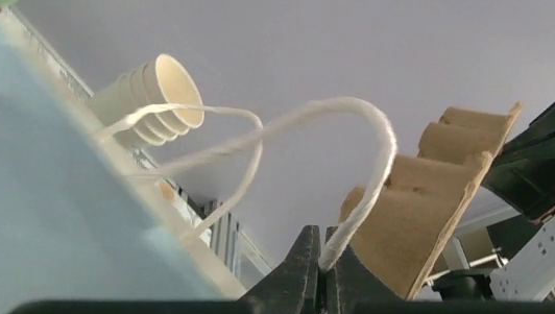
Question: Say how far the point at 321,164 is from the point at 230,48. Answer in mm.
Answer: 275 mm

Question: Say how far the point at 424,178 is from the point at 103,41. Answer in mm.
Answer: 593 mm

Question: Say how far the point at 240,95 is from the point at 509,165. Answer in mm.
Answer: 494 mm

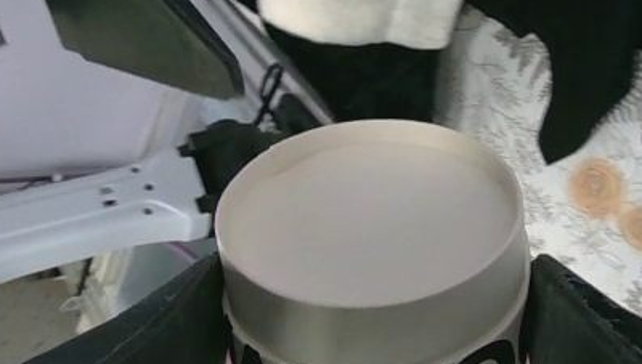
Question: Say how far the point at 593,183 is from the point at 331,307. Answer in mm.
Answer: 385 mm

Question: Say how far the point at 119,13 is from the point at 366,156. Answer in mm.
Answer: 89 mm

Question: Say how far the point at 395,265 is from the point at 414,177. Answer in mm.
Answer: 29 mm

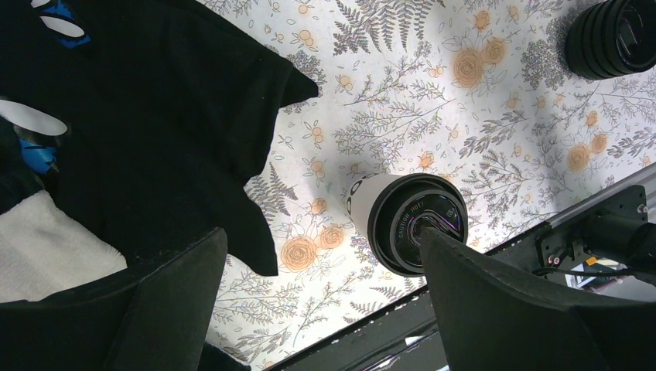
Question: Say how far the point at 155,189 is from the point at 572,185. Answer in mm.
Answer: 525 mm

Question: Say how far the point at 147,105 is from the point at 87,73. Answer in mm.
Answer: 42 mm

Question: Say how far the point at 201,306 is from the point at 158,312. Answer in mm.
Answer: 31 mm

